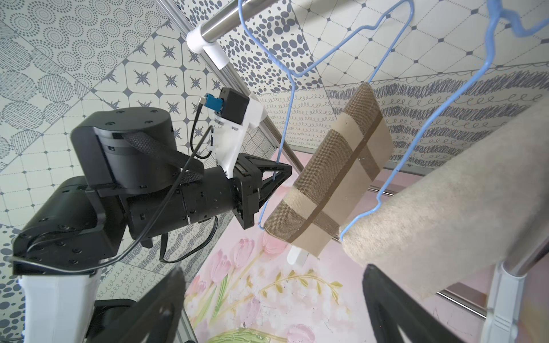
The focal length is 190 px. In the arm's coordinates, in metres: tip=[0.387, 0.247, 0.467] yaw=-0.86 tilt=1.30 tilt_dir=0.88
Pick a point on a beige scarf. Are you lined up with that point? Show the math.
Beige scarf: pixel (445, 208)
Where the gripper would land, going straight down: below the image
Gap right in the image ≈ 0.121 m
Gap up in the image ≈ 0.086 m
Image right, in the arm's axes = (cos(yaw), sin(yaw)) = (cos(-0.86), sin(-0.86)) = (0.652, -0.758)
Image up, in the arm's axes = (-sin(yaw), cos(yaw)) = (0.758, 0.652)
Move = gap right * image right + gap up * image up = 0.121 * (0.652, -0.758) + 0.086 * (0.758, 0.652) = (0.144, -0.036) m
Target = tip + move = (0.387, 0.247) + (0.144, -0.036) = (0.531, 0.211) m
Distance to move = sqrt(0.144^2 + (-0.036)^2) = 0.148 m
Lined up (within 0.02 m)? 0.148 >= 0.02, so no
